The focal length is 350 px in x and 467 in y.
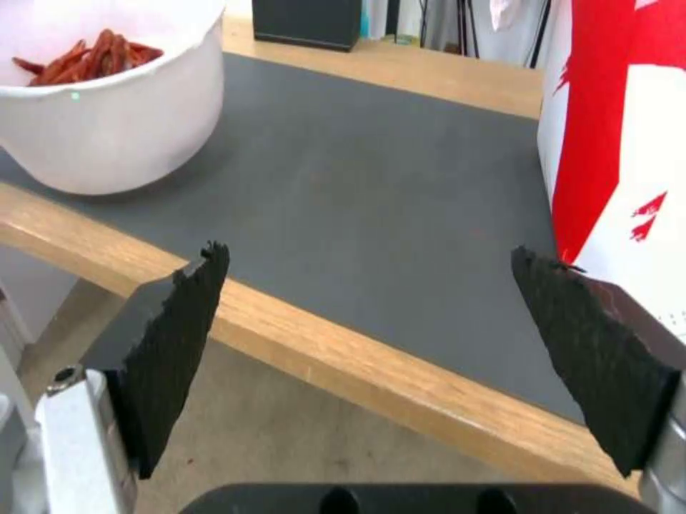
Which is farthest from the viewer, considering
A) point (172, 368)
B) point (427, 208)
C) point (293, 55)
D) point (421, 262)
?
point (293, 55)

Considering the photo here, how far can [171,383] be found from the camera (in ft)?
0.294

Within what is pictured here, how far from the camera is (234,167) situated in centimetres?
37.1

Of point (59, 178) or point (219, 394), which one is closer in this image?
point (59, 178)

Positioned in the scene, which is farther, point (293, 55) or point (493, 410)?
point (293, 55)

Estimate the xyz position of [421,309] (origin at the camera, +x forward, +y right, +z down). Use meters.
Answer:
(0.252, 0.057, 0.028)

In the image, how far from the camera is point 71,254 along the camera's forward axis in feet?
0.923

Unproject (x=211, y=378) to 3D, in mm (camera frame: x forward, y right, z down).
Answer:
(1108, -414, 286)

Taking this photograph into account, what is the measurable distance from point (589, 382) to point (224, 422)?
3.474 feet

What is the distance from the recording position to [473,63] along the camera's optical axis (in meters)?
0.689

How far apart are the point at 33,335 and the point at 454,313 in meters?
1.419

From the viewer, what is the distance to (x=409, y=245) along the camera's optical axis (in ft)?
0.979

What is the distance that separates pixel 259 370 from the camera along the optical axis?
3.737ft

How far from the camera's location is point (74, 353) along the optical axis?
1137 mm

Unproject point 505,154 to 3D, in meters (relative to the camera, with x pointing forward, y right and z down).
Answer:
(0.423, 0.198, -0.094)

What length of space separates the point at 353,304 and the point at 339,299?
0.034 feet

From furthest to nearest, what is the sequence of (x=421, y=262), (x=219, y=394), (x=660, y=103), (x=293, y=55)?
(x=219, y=394) → (x=293, y=55) → (x=421, y=262) → (x=660, y=103)

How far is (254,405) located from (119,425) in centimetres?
104.9

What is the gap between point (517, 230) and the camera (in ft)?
1.046

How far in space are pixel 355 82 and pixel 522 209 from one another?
32.7cm

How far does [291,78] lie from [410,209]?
1.075 ft

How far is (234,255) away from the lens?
0.919 ft

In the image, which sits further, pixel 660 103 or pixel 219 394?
pixel 219 394
